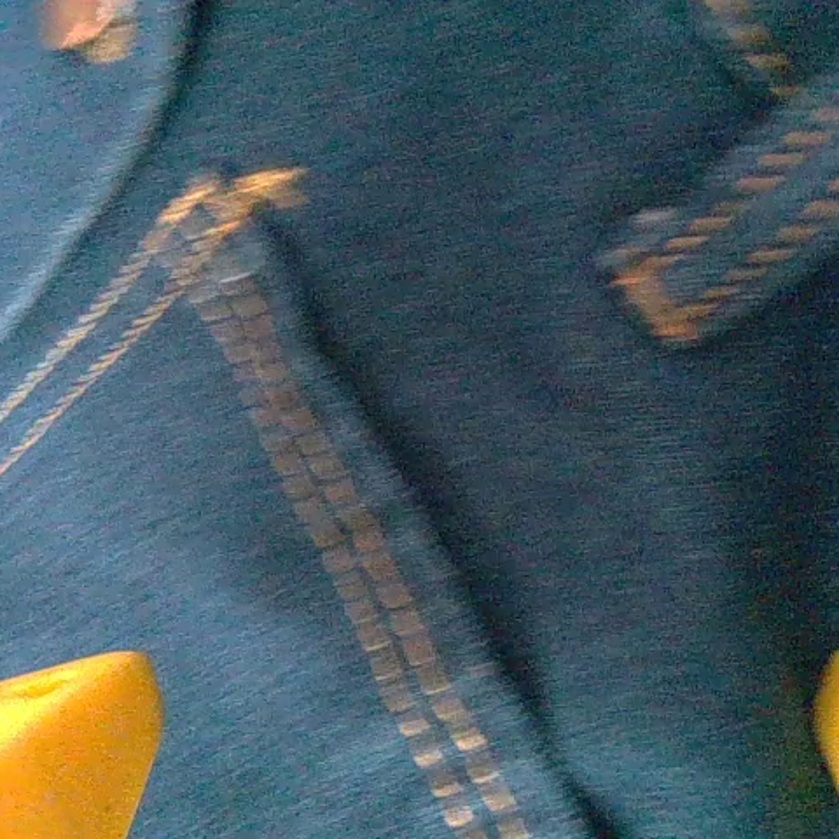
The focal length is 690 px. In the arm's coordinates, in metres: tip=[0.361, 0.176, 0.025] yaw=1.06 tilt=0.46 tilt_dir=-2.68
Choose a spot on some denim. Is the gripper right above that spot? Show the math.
Denim: pixel (642, 528)
Going straight down, the gripper lands at: (525, 647)
Gap right in the picture ≈ 0.016 m
Gap up in the picture ≈ 0.020 m
Picture right, in the arm's axes = (cos(yaw), sin(yaw)) = (cos(1.06), sin(1.06)) = (0.489, 0.872)
Picture up, in the arm's axes = (-sin(yaw), cos(yaw)) = (-0.872, 0.489)
Move = gap right × picture right + gap up × picture up = 0.016 × (0.489, 0.872) + 0.020 × (-0.872, 0.489) = (-0.010, 0.024) m
Target = tip + move = (0.361, 0.176) + (-0.010, 0.024) = (0.351, 0.200) m
Distance to move = √((-0.010)² + 0.024²) = 0.026 m
Lined up (within 0.02 m)? 0.026 ≥ 0.02, so no
